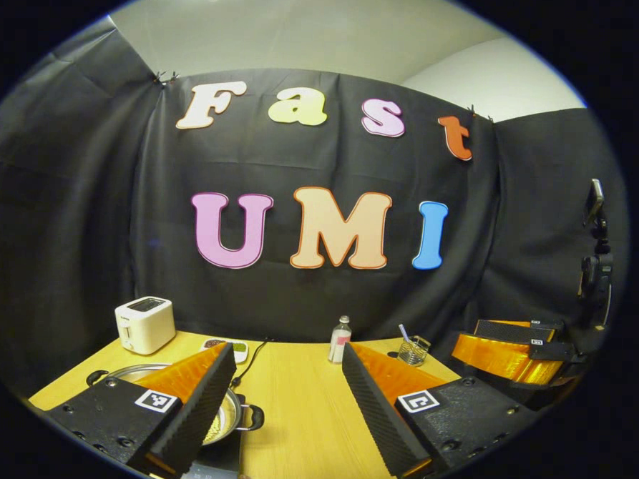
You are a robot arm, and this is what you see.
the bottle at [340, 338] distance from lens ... 62 cm
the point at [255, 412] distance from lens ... 34 cm
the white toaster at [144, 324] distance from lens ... 46 cm
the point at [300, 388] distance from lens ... 47 cm
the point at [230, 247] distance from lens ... 75 cm
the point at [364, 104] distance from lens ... 81 cm
